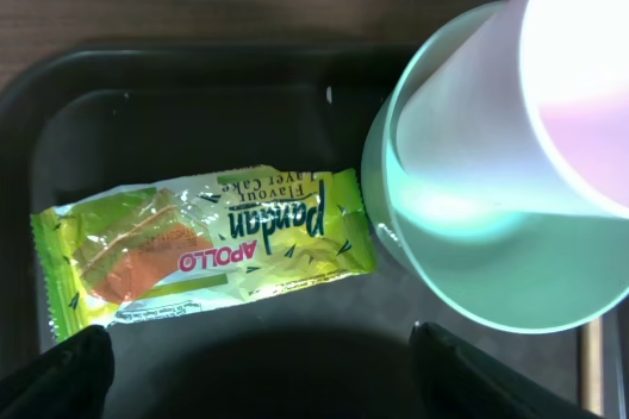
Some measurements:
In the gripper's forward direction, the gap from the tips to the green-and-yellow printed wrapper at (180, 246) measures 5.7 cm.
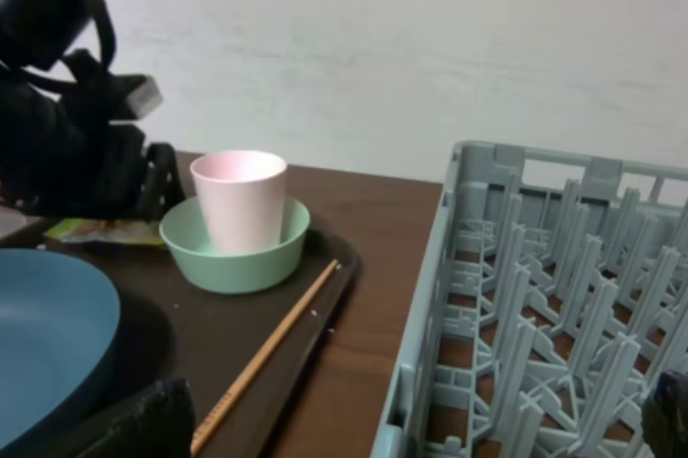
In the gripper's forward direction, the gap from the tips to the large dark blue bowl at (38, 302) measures 21.0 cm.
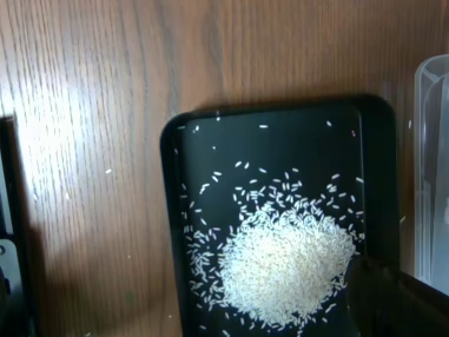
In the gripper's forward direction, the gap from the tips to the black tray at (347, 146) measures 23.6 cm.
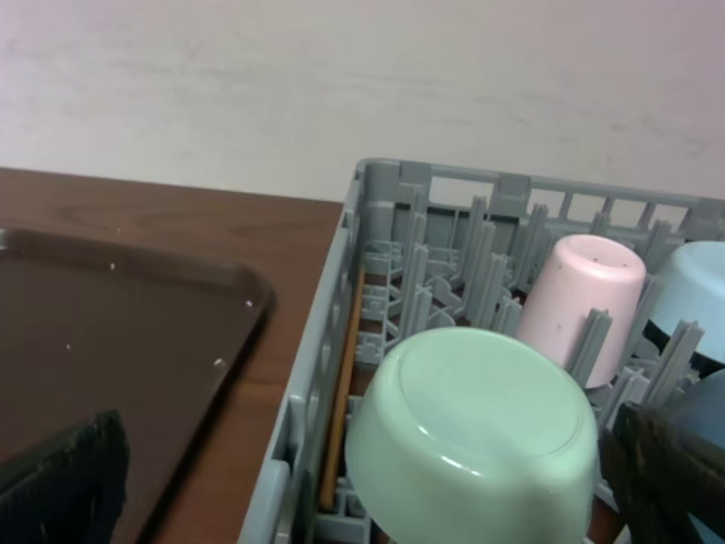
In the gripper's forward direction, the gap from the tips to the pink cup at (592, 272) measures 19.9 cm.
